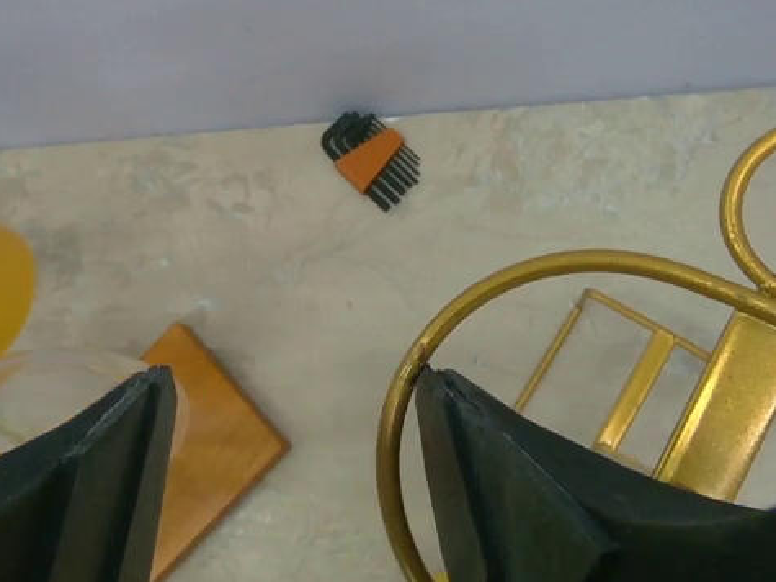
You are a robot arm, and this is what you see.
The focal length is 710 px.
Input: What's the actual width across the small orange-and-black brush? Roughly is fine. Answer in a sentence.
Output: Measured across, the small orange-and-black brush comes to 49 millimeters.
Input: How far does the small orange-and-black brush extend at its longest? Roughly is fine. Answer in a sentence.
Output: The actual length of the small orange-and-black brush is close to 75 millimeters.
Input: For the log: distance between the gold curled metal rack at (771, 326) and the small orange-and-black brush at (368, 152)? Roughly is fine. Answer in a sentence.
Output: The segment joining the gold curled metal rack at (771, 326) and the small orange-and-black brush at (368, 152) has a length of 399 millimeters.
